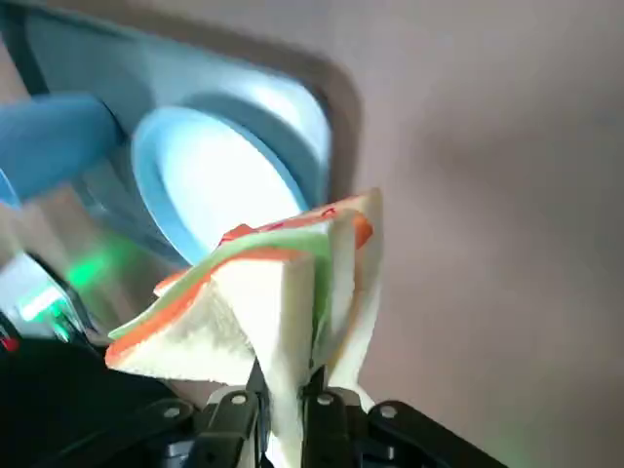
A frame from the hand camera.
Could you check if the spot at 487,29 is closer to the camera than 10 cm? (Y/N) N.
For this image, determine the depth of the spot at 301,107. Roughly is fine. Roughly 24 cm.
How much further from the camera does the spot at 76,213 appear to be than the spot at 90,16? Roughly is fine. Roughly 25 cm.
